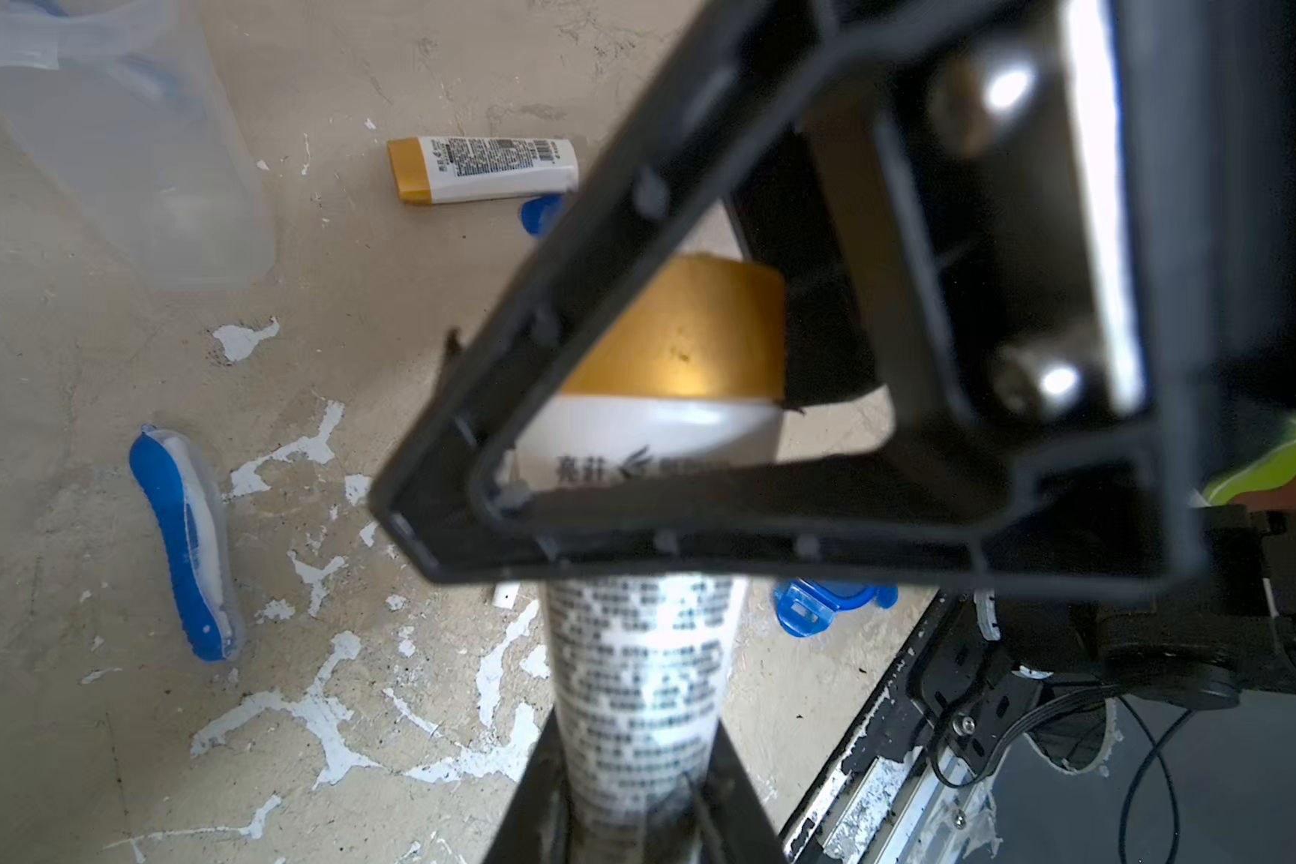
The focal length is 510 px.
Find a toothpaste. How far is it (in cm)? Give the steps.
Pixel: (446, 170)
Opposite edges: (393, 173), (575, 157)
Size in the image = sqrt((575 - 393)**2 + (173 - 157)**2) = 183 px
Actual size ~ 11.7 cm
Distance from the camera = focal length * actual size / size in the image = 510 * 11.7 / 183 = 32.6 cm
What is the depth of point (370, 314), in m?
0.30
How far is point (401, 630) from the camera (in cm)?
25.3
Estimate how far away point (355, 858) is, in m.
0.22
